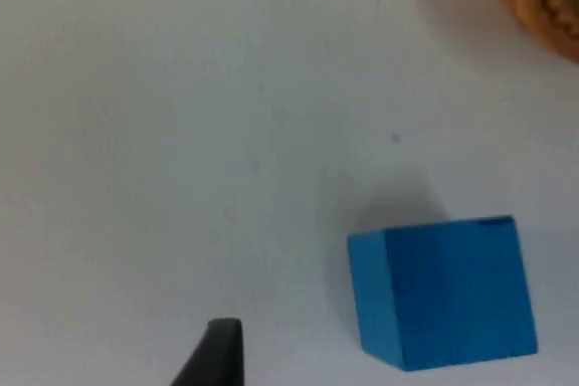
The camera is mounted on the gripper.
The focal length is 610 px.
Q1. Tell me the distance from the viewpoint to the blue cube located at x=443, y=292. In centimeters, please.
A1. 20.6

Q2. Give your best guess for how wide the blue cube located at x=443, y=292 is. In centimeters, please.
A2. 4.7

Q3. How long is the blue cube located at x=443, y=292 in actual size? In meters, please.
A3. 0.066

